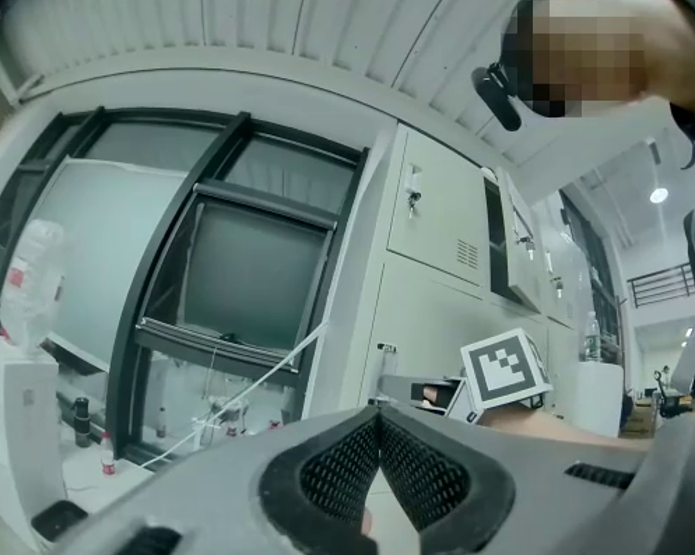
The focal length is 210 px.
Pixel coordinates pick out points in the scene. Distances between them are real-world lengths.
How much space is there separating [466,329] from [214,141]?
167.6 centimetres

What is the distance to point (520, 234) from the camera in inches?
19.14

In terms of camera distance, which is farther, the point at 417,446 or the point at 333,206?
the point at 333,206

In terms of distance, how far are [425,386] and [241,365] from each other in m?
0.914

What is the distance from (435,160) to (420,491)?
68.6cm

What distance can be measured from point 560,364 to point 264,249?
56.90 inches

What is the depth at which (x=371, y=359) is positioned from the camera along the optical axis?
33.3cm

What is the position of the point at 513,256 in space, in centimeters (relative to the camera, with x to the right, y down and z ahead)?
(40.1, -6.2, 42.3)

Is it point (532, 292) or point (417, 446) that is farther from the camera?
point (532, 292)

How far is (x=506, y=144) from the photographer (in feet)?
4.244

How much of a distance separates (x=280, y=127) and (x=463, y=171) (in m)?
1.418

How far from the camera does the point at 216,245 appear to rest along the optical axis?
3.762 feet

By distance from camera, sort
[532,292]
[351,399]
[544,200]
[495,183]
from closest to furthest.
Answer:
[351,399], [532,292], [495,183], [544,200]

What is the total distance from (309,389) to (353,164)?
5.101ft

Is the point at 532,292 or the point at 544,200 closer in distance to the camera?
the point at 532,292

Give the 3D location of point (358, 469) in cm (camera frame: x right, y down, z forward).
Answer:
(0.3, 8.6, 7.3)

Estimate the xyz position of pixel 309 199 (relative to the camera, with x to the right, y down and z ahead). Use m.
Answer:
(-0.256, -0.524, 1.395)

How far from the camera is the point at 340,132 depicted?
54.44 inches

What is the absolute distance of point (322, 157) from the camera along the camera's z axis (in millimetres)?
1525

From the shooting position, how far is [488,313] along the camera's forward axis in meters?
0.426

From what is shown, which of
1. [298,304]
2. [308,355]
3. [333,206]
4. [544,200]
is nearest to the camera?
[308,355]

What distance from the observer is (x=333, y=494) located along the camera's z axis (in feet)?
0.191

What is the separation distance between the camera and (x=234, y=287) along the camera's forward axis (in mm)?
1134
